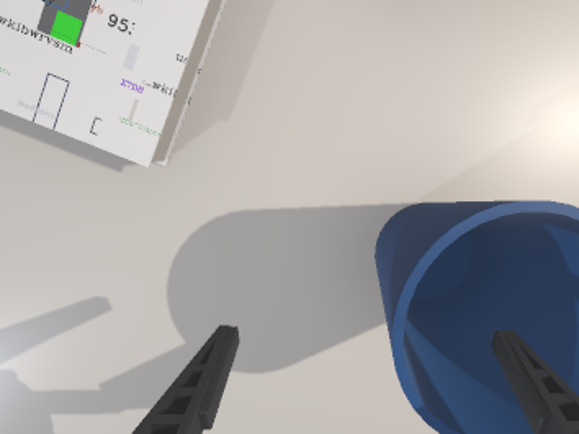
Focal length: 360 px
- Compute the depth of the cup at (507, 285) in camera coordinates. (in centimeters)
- 14.3 cm
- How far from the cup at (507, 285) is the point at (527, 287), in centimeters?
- 1.1 cm
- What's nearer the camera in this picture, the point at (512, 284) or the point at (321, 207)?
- the point at (512, 284)
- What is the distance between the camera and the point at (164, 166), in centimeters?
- 17.5 cm
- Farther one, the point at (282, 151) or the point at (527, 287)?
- the point at (282, 151)
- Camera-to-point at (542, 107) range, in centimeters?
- 16.0 cm
